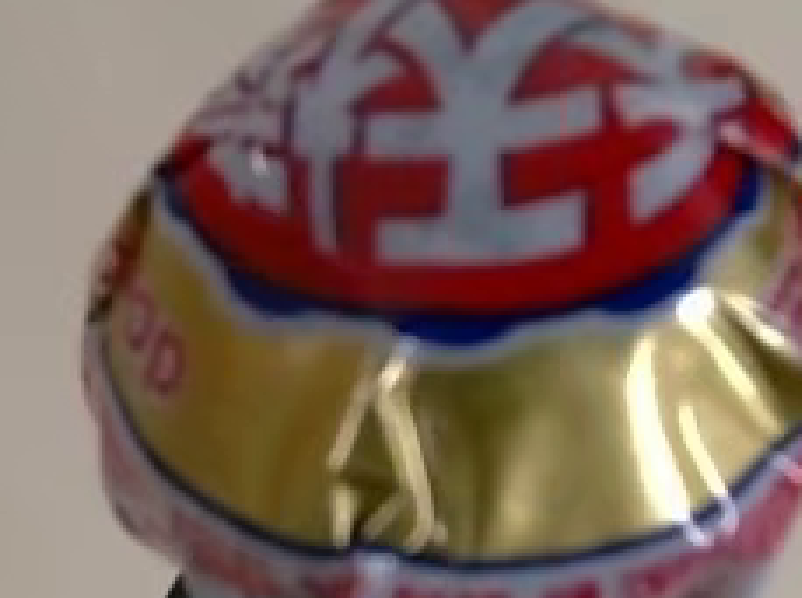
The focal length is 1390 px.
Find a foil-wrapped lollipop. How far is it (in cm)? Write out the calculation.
Position in the image: (481, 302)
Edge pixels: (123, 212), (796, 510)
Apparent span = √((796 - 123)² + (510 - 212)²) = 736 px
Real span ≈ 3.3 cm
Depth = focal length × real span / apparent span = 1390 × 3.3 / 736 = 6.2 cm
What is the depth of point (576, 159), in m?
0.059
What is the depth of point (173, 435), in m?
0.061
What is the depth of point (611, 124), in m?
0.060
